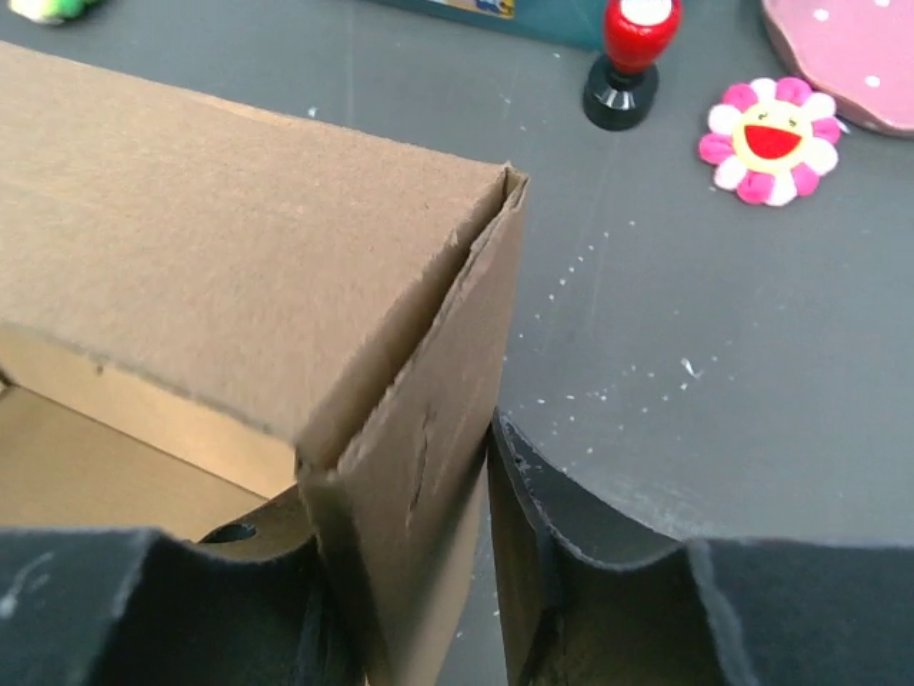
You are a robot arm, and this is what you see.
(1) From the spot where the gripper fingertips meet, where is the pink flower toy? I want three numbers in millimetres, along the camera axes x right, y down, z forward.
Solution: (173, -131, 152)
